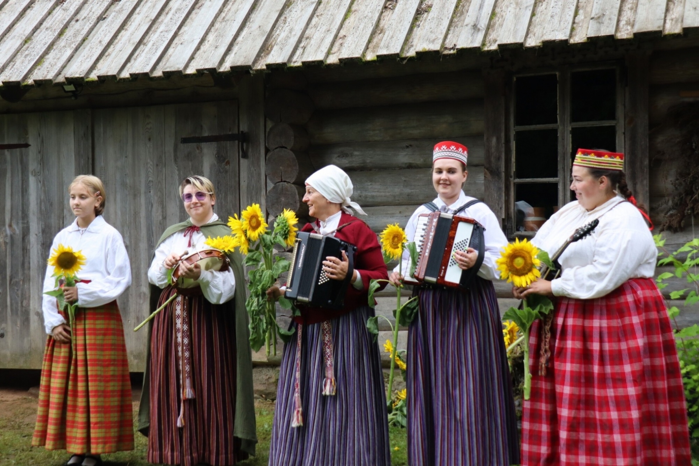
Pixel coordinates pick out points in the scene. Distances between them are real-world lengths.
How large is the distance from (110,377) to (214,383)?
26.6 inches

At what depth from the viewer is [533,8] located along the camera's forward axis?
15.4ft

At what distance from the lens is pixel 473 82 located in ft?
17.3

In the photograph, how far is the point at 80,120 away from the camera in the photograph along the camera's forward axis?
636cm

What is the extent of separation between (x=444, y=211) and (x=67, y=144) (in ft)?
13.2

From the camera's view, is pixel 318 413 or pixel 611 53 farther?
pixel 611 53

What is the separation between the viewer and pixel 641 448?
3215mm

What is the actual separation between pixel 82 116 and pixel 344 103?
234 centimetres

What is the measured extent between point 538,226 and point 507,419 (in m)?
1.94

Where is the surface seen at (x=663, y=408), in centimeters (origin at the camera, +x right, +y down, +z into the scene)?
(136, 76, 327)

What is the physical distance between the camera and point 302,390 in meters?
3.70

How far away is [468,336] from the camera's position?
3471mm

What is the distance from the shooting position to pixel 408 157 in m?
5.48

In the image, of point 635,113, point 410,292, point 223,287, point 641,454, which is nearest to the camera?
point 641,454

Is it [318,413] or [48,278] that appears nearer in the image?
[318,413]

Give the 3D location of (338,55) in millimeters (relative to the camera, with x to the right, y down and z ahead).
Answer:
(-69, -1138, 4840)

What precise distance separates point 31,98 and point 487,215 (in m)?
4.62

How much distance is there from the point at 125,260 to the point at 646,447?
2.98 metres

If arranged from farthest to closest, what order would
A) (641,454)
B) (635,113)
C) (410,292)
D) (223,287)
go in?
(410,292)
(635,113)
(223,287)
(641,454)

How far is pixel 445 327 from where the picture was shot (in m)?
3.51

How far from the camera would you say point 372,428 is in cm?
361

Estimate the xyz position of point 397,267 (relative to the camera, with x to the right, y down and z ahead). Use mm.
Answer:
(239, 171, 3734)

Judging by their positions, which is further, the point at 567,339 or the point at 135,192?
the point at 135,192
